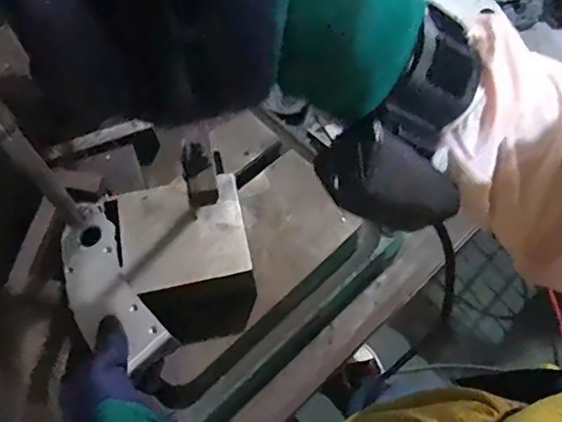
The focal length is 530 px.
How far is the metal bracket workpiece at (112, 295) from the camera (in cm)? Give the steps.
Edges: (77, 205), (160, 357)
Actual span ~ 16.8 cm
Span in pixels = sqrt((160 - 77)**2 + (357 - 205)**2) = 173 px
Distance from the camera = focal length * actual span / span in pixels = 530 * 16.8 / 173 = 51.5 cm
